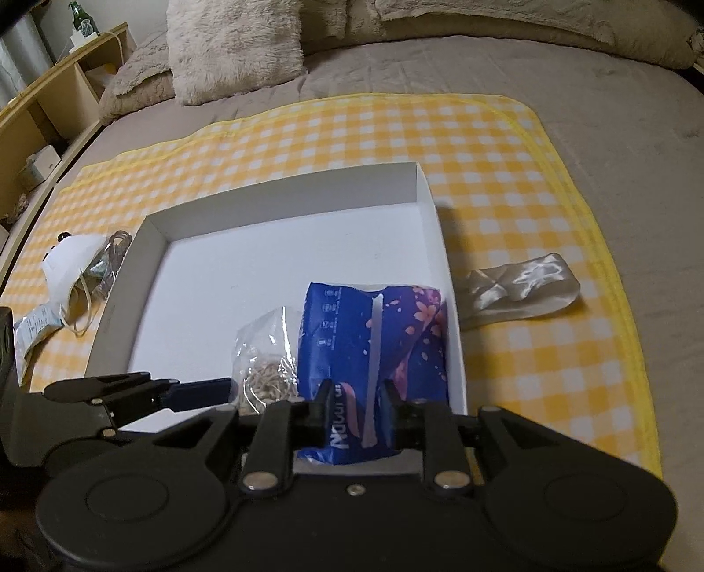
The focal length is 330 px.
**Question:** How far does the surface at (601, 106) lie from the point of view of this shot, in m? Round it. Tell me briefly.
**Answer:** The camera is separated from the surface at (601, 106) by 0.38m.

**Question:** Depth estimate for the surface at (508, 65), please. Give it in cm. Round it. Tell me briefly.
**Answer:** The distance between the lens and the surface at (508, 65) is 48cm.

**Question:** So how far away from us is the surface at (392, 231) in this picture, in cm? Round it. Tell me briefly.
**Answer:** The range from the camera to the surface at (392, 231) is 30cm.

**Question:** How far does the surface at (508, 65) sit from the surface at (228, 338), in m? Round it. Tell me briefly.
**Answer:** The surface at (508, 65) lies at a distance from the surface at (228, 338) of about 0.69m.

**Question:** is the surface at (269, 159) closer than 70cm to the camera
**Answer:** Yes.

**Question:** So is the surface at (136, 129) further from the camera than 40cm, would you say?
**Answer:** Yes.

